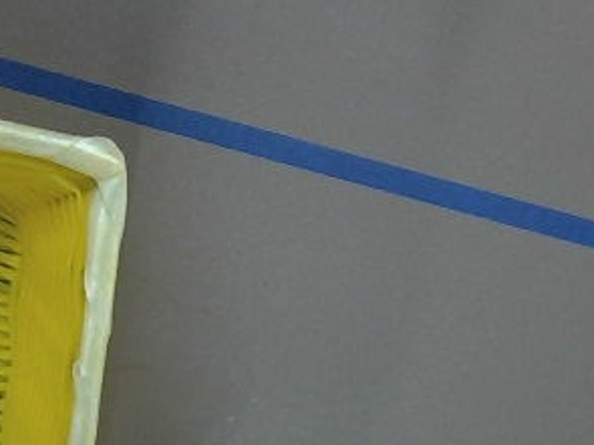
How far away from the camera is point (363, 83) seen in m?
0.34

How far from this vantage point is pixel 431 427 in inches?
14.39

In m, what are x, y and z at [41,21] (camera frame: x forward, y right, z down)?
(0.328, -0.091, -0.071)

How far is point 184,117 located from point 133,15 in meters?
0.04

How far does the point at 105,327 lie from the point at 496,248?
0.16 metres

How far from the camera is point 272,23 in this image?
335mm

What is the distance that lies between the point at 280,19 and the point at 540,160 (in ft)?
0.36

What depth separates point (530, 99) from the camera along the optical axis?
347 mm

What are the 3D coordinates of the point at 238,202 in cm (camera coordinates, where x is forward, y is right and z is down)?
(34.4, -2.2, -0.7)

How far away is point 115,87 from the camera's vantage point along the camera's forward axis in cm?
33.4

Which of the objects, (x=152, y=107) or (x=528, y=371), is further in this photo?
(x=528, y=371)

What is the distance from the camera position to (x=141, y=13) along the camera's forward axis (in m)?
0.33

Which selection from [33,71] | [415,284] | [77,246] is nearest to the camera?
[77,246]

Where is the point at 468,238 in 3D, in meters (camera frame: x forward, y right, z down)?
(0.354, 0.065, 0.006)

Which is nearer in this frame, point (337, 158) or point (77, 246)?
point (77, 246)

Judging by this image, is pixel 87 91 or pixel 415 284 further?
pixel 415 284

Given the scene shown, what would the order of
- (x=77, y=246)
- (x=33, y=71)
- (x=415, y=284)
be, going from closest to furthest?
1. (x=77, y=246)
2. (x=33, y=71)
3. (x=415, y=284)

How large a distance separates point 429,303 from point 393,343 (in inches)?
0.82

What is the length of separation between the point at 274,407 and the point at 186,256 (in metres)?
0.07

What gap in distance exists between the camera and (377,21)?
1.108 feet

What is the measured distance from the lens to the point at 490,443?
0.37m

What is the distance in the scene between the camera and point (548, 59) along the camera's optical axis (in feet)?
1.13

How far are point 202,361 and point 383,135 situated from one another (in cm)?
10.9
